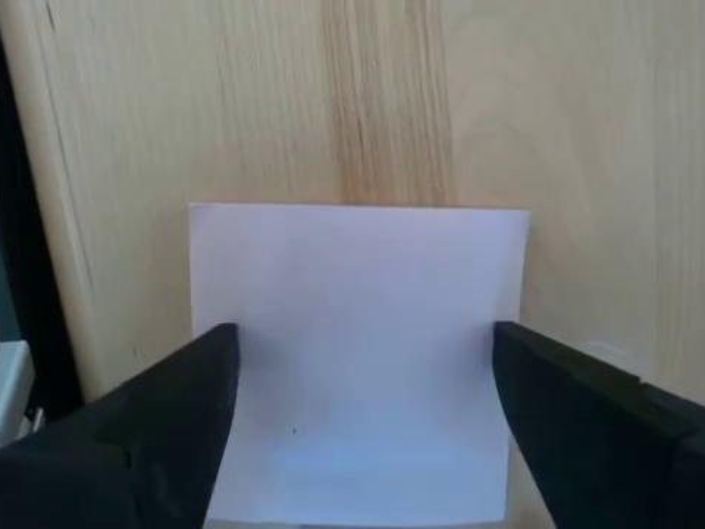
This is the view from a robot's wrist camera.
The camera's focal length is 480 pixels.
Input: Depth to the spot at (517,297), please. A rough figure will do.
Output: roughly 0.10 m
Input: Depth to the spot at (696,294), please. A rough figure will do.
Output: roughly 0.11 m
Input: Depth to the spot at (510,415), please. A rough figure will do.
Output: roughly 0.10 m
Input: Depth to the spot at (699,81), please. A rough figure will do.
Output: roughly 0.10 m
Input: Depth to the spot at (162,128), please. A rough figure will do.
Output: roughly 0.10 m
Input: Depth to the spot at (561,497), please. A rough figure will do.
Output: roughly 0.09 m
